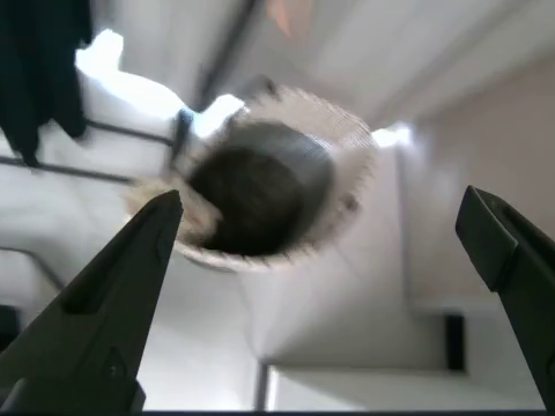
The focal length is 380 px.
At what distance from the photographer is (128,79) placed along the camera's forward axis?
106.6 cm

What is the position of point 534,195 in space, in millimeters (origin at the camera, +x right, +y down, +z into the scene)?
(732, -35, 1021)

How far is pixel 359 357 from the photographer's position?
122.2 cm

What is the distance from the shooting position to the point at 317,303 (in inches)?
47.17

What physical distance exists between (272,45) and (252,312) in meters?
0.739

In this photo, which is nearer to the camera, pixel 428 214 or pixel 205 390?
pixel 205 390

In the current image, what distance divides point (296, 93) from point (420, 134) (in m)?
0.810

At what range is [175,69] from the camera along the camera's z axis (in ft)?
3.500

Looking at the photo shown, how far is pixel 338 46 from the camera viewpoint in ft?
3.028

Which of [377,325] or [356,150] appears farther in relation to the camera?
[377,325]

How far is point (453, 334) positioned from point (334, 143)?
3.084 feet

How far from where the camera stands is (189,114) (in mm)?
1118

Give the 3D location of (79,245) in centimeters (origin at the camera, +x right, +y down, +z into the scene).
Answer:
(-49.9, 9.5, 95.1)

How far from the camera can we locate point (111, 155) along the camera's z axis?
1.017 metres

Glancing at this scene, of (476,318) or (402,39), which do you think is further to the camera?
(476,318)

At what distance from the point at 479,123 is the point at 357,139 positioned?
0.581 meters

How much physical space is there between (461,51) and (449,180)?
45.6cm

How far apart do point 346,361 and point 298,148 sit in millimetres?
710

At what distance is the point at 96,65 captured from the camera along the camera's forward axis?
104.1 cm

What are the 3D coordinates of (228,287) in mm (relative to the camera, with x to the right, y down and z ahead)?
(-142, 230, 1086)

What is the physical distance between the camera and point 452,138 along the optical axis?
128.4 centimetres
